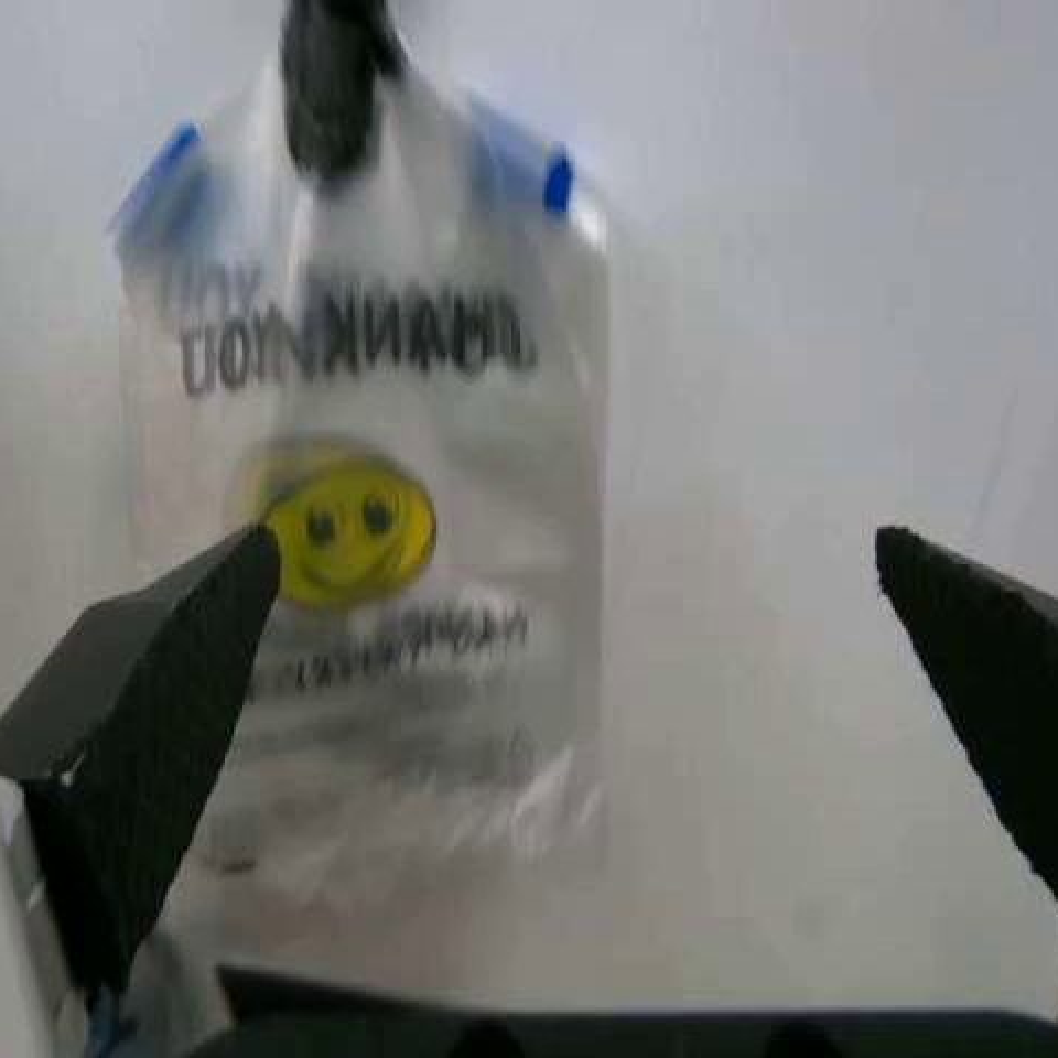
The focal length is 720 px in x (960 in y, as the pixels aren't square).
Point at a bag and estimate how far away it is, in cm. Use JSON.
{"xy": [362, 353], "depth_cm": 41.3}
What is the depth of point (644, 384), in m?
0.450
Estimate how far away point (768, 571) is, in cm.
46.7
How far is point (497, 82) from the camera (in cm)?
41.6
